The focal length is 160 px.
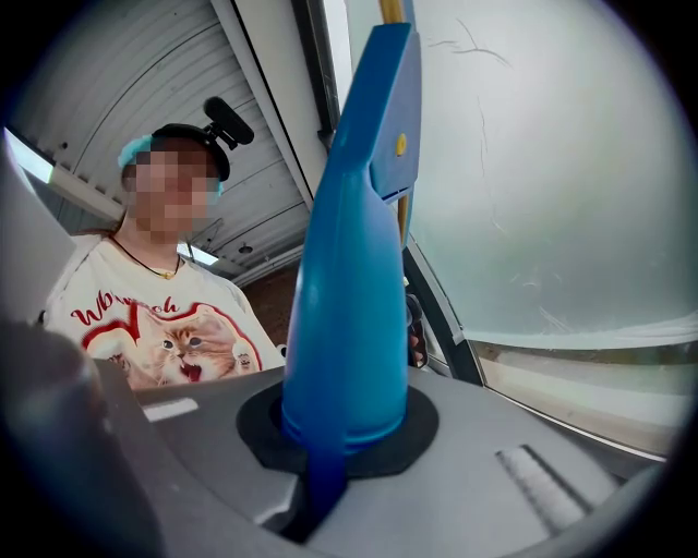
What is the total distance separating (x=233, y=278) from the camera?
282.1cm

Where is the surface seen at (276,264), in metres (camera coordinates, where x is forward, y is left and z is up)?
(2.862, 1.224, 0.134)

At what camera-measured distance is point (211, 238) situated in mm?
2009

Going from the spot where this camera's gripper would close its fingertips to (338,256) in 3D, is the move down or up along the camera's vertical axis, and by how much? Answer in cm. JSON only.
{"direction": "up", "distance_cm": 5.8}

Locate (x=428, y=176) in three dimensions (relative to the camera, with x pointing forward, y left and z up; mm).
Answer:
(530, -309, 355)

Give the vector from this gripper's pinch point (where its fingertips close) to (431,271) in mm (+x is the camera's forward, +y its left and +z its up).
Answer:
(688, -449, 52)

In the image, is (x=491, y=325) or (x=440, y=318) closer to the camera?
(x=491, y=325)

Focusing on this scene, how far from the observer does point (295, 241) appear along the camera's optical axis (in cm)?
298.4

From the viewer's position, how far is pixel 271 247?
2.936 m

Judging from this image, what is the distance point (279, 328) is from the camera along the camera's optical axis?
2748mm

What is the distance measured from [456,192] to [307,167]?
154.1cm

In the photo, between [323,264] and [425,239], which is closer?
[323,264]

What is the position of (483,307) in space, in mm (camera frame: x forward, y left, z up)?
(520, -530, -138)

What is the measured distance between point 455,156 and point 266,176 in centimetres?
193.2

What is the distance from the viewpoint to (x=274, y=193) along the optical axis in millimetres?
1929

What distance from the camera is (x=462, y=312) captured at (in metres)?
0.668

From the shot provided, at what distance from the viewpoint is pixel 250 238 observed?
2448 millimetres

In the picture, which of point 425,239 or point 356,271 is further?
point 425,239

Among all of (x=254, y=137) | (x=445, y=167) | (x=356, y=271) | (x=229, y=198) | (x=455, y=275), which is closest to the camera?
(x=356, y=271)

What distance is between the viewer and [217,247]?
7.358ft

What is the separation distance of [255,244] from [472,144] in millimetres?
2993

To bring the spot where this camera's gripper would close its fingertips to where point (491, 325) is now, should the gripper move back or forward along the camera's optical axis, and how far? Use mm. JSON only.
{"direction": "forward", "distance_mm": 390}

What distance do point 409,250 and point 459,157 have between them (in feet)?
1.714

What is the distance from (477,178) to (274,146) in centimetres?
181.3

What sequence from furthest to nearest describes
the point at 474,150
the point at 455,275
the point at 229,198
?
the point at 229,198 → the point at 455,275 → the point at 474,150

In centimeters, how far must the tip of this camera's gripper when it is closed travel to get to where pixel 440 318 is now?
81.9

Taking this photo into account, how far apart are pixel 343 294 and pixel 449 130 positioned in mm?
570
